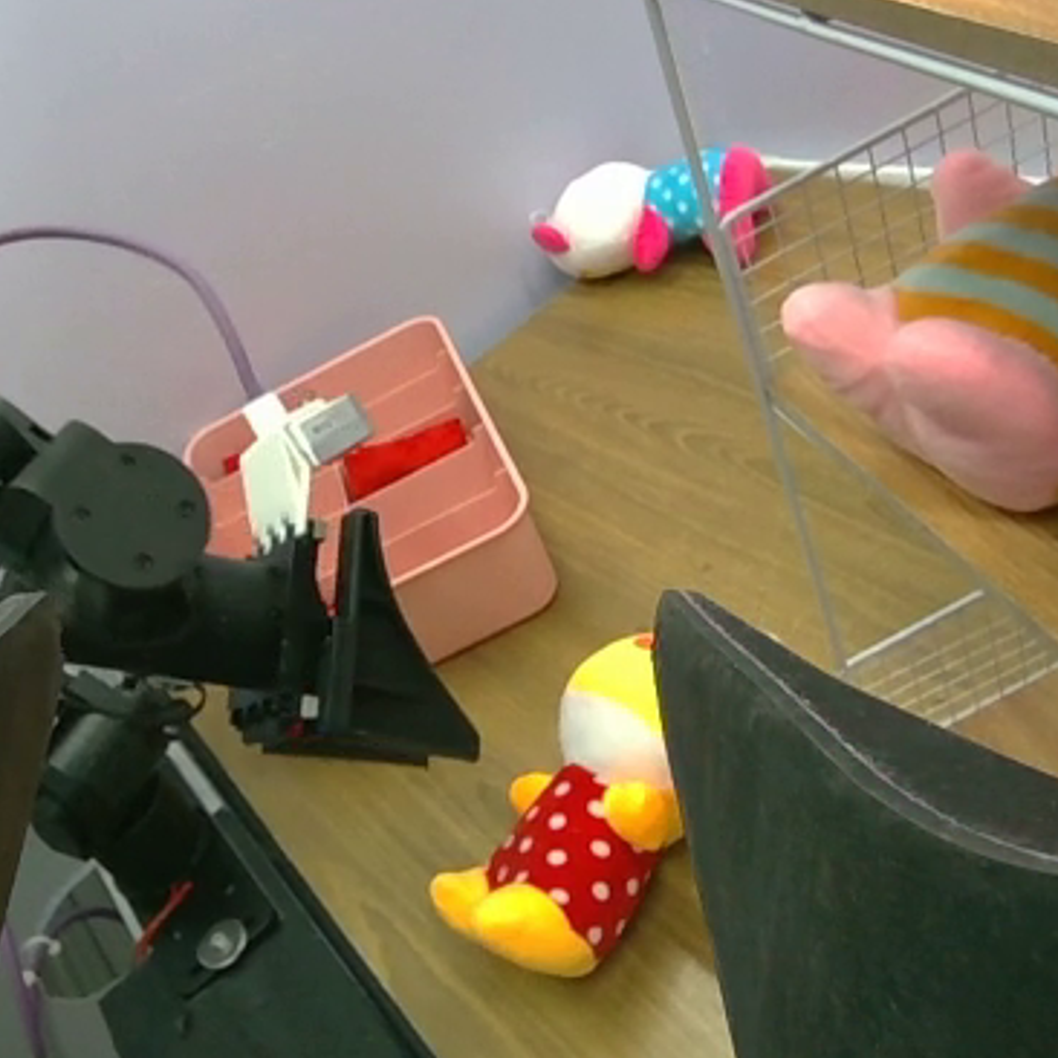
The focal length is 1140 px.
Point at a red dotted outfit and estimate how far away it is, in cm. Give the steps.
Location: (559, 848)
Edge pixels: (521, 817), (640, 894)
Span in the image = sqrt((640 - 521)^2 + (894 - 817)^2) = 142 px
Actual span ≈ 6.4 cm
Distance = focal length * actual span / span in the image = 1140 * 6.4 / 142 = 51.4 cm
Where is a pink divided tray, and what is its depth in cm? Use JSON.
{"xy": [463, 550], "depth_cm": 68.7}
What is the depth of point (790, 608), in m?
0.652
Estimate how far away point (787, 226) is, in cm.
94.2
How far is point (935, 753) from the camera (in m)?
0.091
